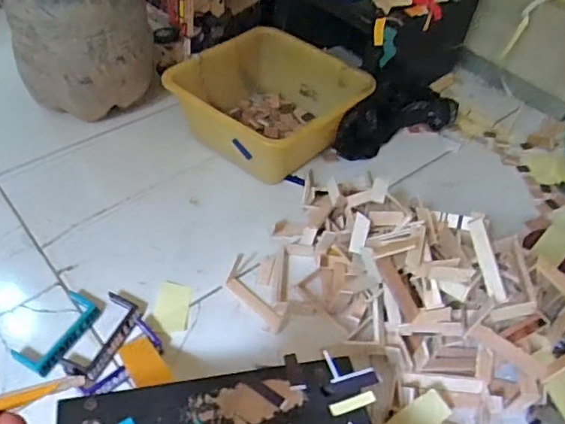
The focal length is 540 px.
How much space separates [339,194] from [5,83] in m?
0.66

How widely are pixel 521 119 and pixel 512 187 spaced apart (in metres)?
0.18

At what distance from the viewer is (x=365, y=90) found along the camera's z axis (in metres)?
0.87

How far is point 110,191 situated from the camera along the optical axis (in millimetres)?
829

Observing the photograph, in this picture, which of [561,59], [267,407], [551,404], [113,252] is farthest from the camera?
[561,59]

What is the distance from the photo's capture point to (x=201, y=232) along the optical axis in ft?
2.60

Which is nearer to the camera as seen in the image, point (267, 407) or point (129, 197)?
point (267, 407)

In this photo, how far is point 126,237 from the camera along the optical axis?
767 millimetres

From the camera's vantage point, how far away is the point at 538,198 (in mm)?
874

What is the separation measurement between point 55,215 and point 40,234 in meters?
0.04

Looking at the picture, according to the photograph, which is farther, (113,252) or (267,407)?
(113,252)

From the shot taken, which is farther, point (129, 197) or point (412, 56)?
point (412, 56)

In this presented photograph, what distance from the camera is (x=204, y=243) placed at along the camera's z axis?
77.6 centimetres

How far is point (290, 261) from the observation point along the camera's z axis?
0.76 m

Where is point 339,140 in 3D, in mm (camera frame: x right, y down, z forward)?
(95, -117, 898)

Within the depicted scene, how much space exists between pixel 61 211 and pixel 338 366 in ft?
1.61

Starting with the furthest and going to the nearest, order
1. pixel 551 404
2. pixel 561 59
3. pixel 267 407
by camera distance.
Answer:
pixel 561 59 → pixel 551 404 → pixel 267 407

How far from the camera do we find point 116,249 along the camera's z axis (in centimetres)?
74.9

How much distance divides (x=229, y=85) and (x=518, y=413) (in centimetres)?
67.8

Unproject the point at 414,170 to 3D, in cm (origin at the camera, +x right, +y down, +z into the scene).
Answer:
(22.0, -7.0, 91.6)

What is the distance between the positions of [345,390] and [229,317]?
232 mm

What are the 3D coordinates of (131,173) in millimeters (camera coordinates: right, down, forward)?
(-246, -63, 869)

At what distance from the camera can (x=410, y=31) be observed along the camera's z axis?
88.7 cm
